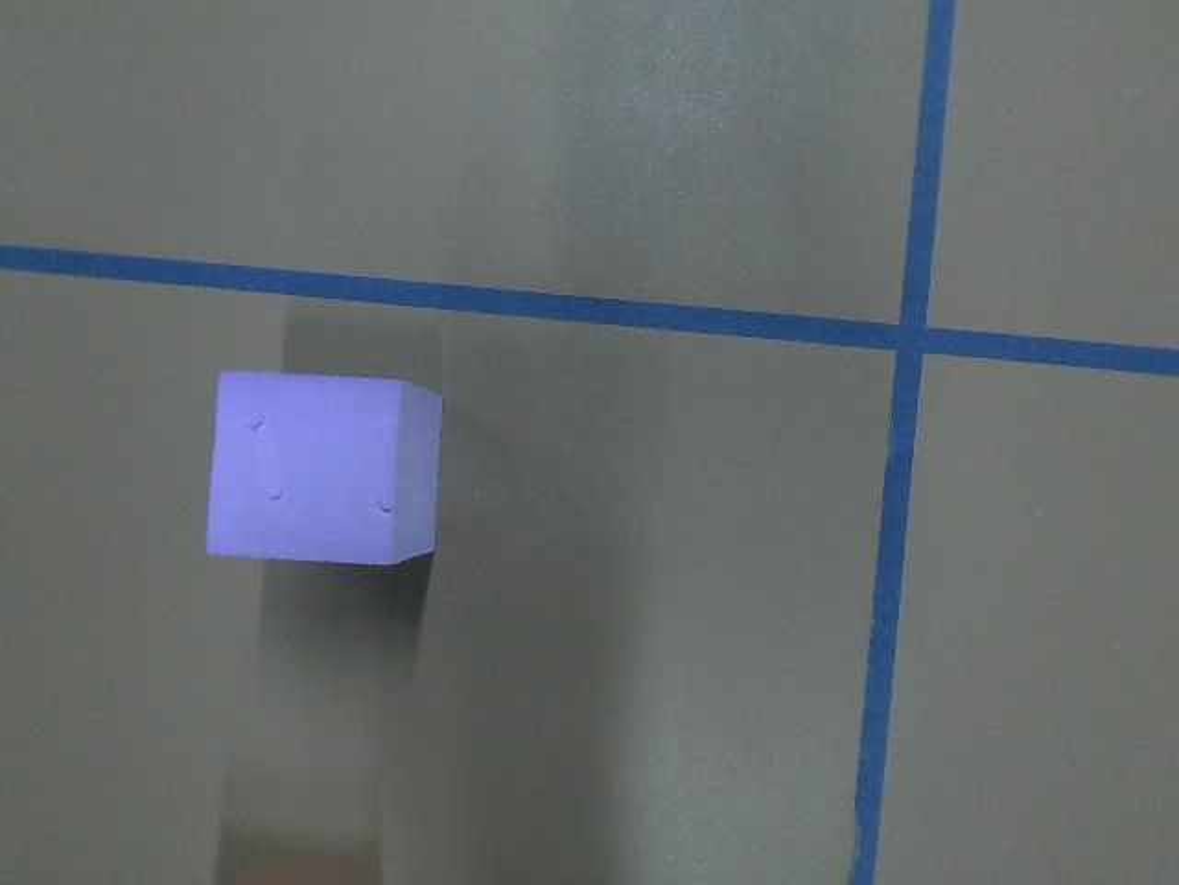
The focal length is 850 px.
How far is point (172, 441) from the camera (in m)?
0.341
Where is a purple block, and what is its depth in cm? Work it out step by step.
Pixel: (325, 461)
Edge pixels: (213, 462), (437, 475)
Size in pixels = sqrt((437 - 213)**2 + (475 - 462)**2) = 224 px
Actual size ~ 7.9 cm
Distance = focal length * actual size / size in pixels = 850 * 7.9 / 224 = 30.0 cm
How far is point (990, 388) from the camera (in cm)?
32.7
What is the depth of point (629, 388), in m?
0.334
